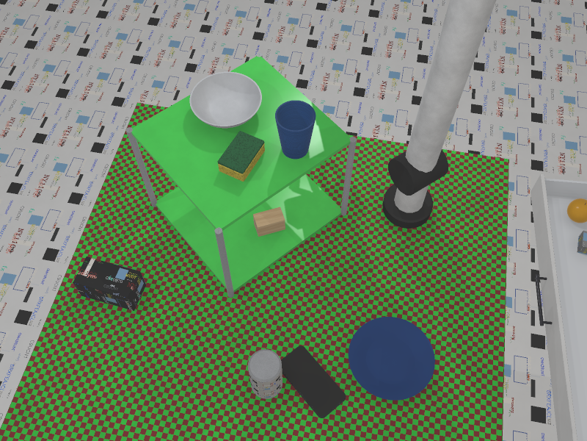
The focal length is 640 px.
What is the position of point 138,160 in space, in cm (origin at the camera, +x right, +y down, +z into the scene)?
(-34.3, -13.2, 141.9)

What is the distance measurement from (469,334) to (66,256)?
1.581 m

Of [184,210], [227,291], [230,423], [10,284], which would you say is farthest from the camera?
[10,284]

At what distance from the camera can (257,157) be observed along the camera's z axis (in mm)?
1284

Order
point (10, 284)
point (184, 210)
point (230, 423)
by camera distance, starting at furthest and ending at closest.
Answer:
point (10, 284) > point (184, 210) > point (230, 423)

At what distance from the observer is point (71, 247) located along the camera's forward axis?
7.922 ft

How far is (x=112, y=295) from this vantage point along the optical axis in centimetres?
139.0

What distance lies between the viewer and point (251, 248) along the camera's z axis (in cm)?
151.1

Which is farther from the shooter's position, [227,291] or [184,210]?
[184,210]

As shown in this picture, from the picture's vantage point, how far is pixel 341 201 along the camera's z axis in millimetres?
1590

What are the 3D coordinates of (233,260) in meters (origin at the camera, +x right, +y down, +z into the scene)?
(-0.139, 0.093, 1.494)

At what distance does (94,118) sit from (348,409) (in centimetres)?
189.9

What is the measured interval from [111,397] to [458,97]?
92.1cm

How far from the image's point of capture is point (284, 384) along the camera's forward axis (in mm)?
1352

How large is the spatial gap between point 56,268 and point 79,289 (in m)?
1.028

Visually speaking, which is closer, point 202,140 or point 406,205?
point 202,140

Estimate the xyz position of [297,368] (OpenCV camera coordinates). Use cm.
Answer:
(0.9, 31.4, 136.2)

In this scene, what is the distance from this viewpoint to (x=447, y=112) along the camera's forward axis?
121.6 cm

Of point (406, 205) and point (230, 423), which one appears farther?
point (406, 205)

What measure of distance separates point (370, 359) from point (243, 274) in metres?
0.343

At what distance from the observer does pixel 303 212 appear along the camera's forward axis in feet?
5.128

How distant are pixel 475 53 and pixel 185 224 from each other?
78.3 cm

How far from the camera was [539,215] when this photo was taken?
7.000 feet
